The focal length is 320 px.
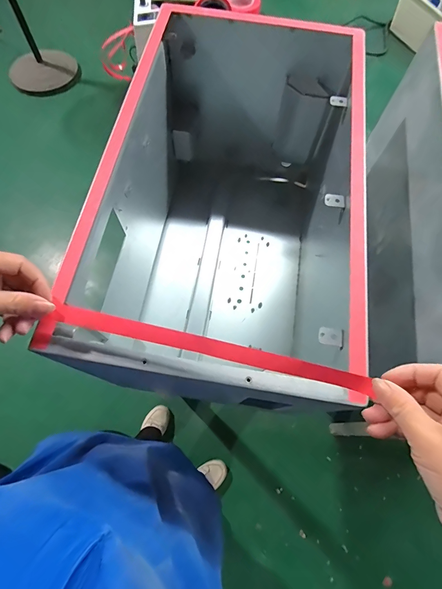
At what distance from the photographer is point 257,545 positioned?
1.111 m

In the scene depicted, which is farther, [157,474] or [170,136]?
[170,136]

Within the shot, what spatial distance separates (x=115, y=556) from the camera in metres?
0.219

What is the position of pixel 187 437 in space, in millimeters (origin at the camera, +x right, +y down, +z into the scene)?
(-127, 540, 1211)

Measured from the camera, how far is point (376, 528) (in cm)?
108.6

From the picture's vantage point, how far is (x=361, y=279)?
0.321 m

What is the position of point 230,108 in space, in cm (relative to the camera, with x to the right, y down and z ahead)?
(2.3, -44.6, 77.1)

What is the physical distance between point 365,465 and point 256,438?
1.335 ft

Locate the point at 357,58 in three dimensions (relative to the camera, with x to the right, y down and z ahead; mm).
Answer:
(194, -335, 455)

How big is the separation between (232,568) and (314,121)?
134.6cm

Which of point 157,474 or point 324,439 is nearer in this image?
point 157,474

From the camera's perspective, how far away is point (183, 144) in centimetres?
64.6

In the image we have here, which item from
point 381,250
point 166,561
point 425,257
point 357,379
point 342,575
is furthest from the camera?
point 342,575

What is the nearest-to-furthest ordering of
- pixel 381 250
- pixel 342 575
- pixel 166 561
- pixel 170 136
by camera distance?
pixel 166 561
pixel 381 250
pixel 170 136
pixel 342 575

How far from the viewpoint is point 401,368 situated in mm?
250

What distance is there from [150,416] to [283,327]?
0.789 m

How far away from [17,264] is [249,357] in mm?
208

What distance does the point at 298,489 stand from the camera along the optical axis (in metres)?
1.161

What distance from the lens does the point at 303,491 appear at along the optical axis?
1157mm

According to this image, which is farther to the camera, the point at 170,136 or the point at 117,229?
the point at 170,136

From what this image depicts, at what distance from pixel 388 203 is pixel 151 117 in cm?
40.4

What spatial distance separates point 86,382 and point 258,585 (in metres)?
0.983

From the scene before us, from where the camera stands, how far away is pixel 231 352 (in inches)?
10.63
